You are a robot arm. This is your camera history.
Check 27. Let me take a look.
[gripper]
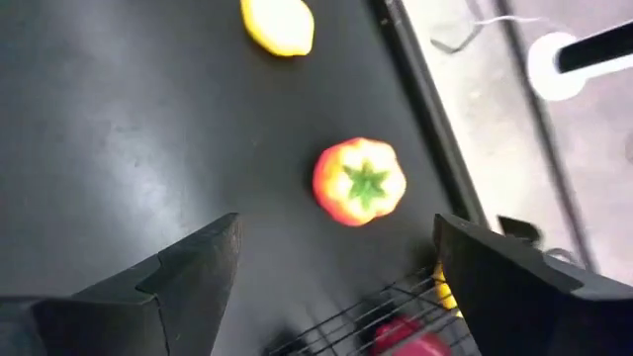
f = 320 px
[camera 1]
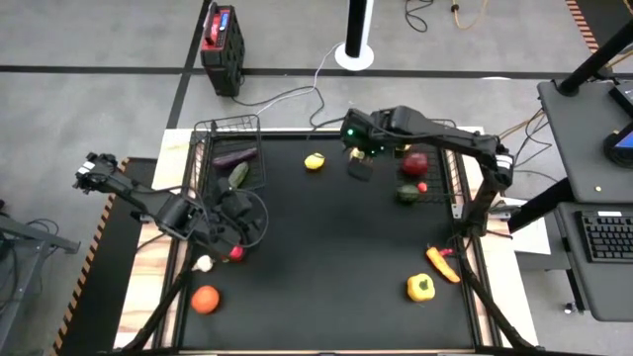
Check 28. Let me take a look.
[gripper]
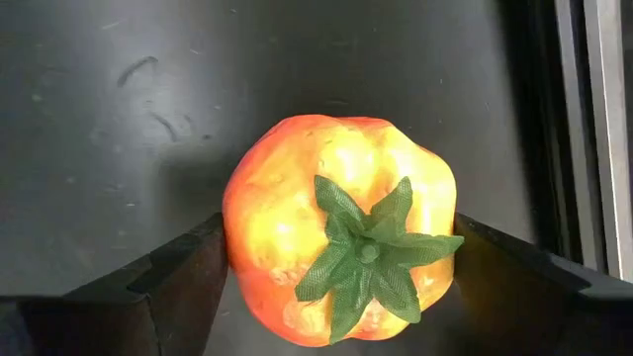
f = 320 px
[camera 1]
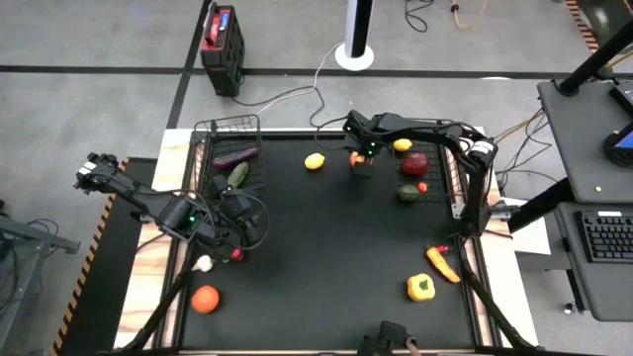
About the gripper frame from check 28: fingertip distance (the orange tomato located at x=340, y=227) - 2.4 cm
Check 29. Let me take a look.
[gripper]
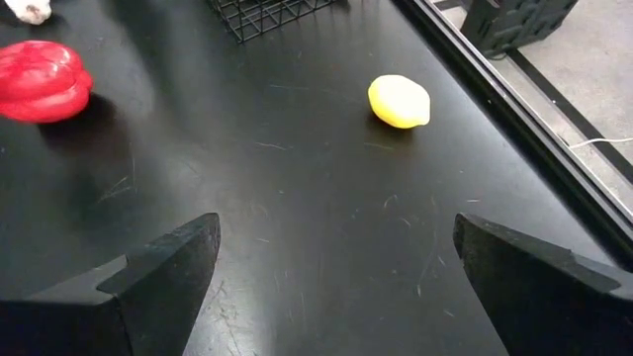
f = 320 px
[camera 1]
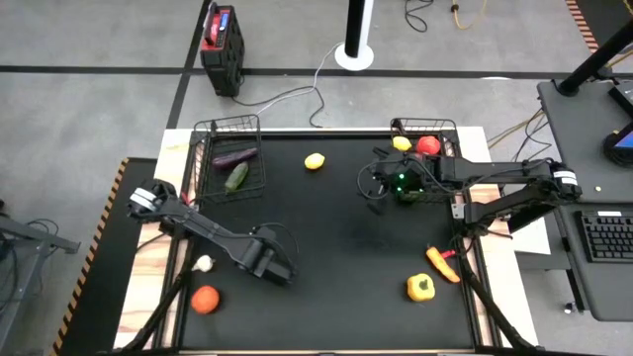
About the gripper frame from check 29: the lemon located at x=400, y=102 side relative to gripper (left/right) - Right
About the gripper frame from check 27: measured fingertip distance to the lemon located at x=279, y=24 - 22.5 cm
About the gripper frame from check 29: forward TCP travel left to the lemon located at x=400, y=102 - 23.8 cm
